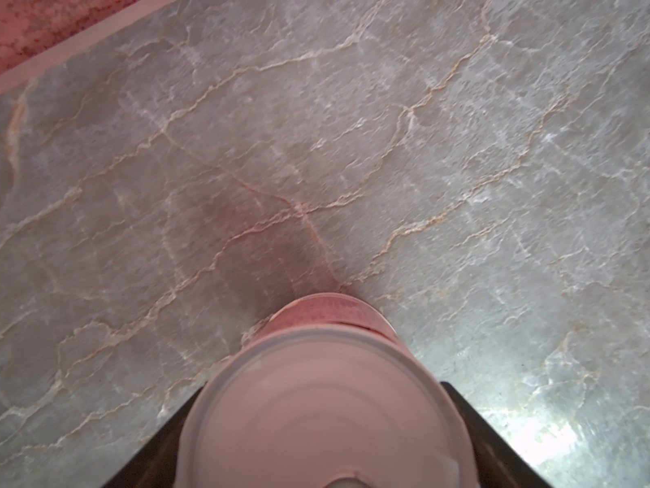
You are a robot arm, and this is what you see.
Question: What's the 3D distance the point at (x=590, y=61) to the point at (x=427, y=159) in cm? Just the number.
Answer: 8.9

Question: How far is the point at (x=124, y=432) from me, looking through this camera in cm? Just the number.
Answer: 13.2

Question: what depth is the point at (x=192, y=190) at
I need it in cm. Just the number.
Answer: 13.7

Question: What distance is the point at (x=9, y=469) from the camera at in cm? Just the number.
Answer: 13.3

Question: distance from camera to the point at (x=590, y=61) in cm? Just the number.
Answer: 13.1

